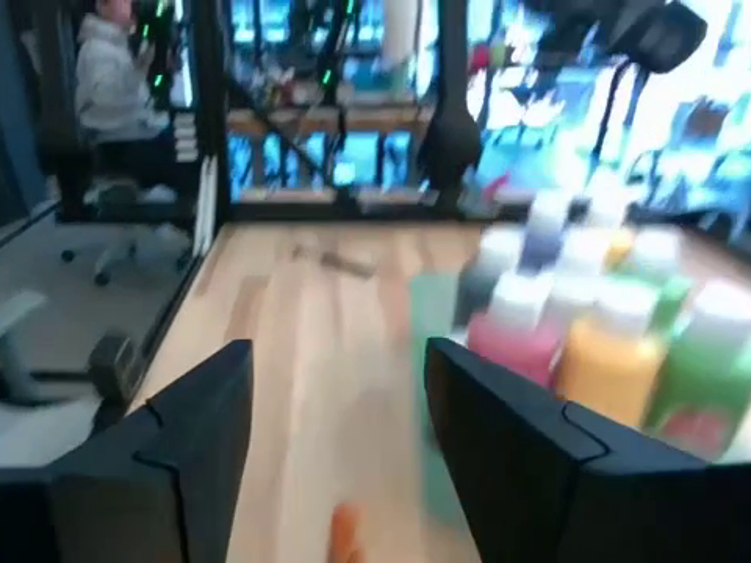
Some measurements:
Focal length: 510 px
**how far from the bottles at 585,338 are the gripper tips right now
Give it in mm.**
About 224 mm.

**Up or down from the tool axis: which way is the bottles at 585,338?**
Down.

